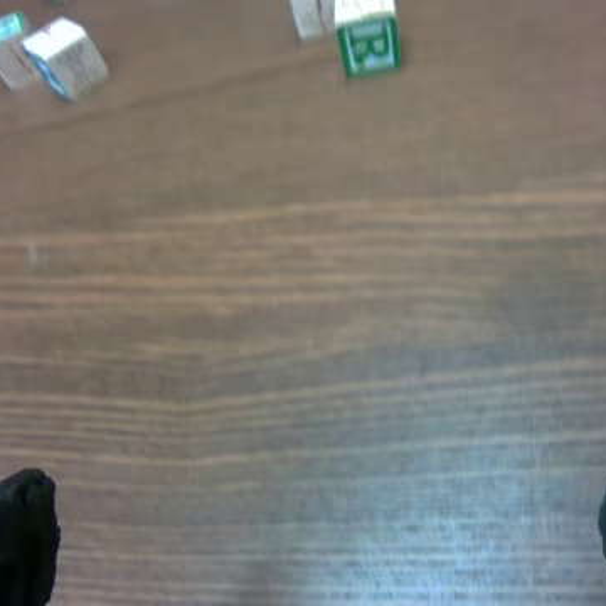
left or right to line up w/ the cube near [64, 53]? left
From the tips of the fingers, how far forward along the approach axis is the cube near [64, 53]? 0.270 m
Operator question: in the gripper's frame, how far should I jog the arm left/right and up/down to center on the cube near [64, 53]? left by 0.161 m, up by 0.072 m
